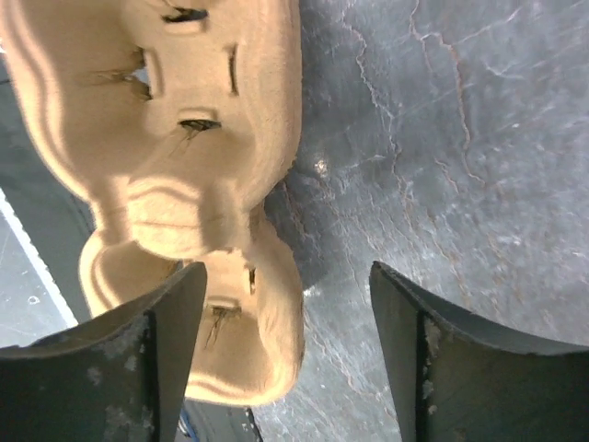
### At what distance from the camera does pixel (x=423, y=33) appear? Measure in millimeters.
It's about 148 mm away.

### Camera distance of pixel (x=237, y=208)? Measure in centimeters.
About 14.1 cm.

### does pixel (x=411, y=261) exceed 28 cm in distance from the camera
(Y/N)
N

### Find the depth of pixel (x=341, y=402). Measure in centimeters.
Around 25.4 cm.

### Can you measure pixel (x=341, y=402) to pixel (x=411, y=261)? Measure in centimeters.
About 12.6 cm, straight-line.

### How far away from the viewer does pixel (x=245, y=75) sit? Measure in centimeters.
11.6 cm from the camera.

